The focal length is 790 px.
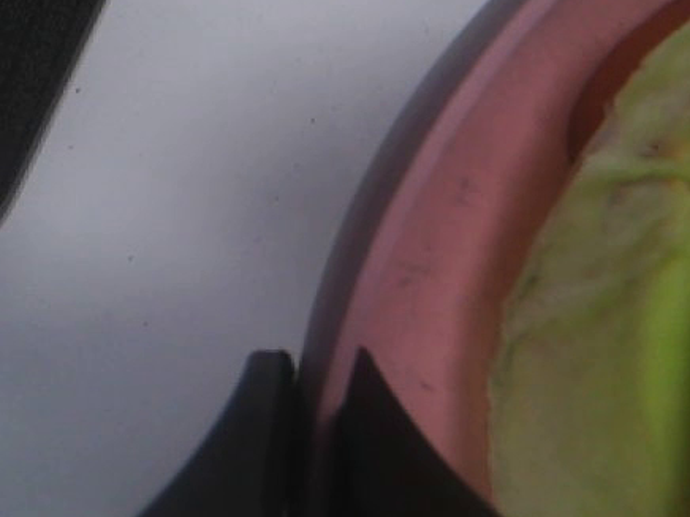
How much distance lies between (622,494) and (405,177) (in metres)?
0.07

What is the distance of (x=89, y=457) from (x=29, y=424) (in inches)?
0.88

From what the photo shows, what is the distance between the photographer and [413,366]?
0.13 meters

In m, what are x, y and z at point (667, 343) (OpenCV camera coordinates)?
(0.049, 0.013, 0.126)

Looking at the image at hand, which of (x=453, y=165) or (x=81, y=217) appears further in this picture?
(x=81, y=217)

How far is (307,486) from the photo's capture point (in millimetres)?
100

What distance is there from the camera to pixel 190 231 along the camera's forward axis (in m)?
0.25

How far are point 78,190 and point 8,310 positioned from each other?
0.04 metres

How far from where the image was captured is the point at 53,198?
0.743 ft

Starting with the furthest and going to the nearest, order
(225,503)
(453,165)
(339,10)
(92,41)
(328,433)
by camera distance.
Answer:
(339,10)
(92,41)
(453,165)
(328,433)
(225,503)

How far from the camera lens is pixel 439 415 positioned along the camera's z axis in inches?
5.42

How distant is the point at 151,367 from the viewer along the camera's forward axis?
0.25 metres

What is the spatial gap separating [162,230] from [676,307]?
0.16m

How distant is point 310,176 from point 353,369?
0.511ft

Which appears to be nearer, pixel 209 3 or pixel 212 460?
pixel 212 460

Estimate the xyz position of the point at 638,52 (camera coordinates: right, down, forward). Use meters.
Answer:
(0.047, -0.033, 0.127)

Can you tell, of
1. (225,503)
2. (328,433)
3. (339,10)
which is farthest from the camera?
(339,10)

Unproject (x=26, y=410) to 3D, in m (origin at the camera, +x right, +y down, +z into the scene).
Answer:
(-0.096, 0.046, 0.239)

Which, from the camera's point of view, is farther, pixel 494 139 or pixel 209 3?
pixel 209 3

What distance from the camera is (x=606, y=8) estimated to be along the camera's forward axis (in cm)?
12.5

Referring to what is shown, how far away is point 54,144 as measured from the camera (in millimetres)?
222

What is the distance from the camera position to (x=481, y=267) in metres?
0.13

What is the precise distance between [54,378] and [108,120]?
0.08 metres
